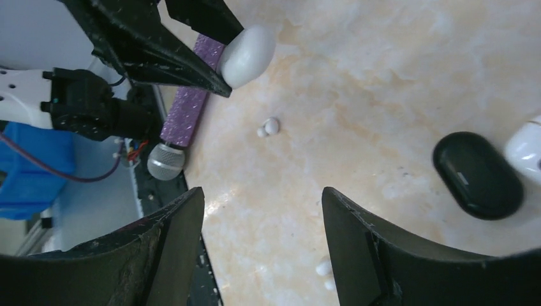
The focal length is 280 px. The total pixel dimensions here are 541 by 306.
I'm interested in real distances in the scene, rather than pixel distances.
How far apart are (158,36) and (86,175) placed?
0.585 m

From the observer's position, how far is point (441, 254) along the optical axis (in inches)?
2.58

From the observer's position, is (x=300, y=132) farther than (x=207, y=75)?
Yes

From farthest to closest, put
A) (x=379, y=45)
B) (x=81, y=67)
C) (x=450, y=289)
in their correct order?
(x=81, y=67)
(x=379, y=45)
(x=450, y=289)

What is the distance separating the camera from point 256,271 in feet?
1.050

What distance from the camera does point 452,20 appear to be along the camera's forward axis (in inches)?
9.08

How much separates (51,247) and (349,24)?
848 mm

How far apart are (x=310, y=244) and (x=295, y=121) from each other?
134 mm

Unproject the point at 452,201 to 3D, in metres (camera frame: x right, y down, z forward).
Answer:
(0.143, 0.037, 0.216)

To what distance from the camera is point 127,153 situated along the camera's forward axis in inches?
20.24

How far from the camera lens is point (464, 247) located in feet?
0.682

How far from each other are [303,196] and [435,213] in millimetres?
123

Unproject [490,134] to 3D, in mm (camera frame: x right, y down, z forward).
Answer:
(166, -16, 206)

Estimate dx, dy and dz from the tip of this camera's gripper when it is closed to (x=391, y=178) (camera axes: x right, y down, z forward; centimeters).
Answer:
(11.1, 0.0, 9.6)

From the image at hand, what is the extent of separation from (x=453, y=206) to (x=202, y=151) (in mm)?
309

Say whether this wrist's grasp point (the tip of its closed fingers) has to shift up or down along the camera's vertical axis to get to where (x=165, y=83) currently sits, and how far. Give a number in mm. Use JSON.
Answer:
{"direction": "up", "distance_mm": 77}

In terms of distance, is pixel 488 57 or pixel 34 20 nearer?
pixel 488 57

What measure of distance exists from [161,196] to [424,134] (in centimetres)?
37.7

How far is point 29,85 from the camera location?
342mm

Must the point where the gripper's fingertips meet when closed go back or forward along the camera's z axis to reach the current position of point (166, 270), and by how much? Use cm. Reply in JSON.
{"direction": "back", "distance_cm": 5.7}

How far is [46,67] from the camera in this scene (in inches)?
25.27

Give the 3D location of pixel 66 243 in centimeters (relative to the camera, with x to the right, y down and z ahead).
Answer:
(-48.5, 20.9, 64.5)

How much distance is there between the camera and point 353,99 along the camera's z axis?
0.274 meters

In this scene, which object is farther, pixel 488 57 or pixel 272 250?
pixel 272 250

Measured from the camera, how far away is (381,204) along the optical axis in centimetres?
24.7

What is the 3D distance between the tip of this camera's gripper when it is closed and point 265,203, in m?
0.178

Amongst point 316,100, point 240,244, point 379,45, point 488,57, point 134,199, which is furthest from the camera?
point 134,199
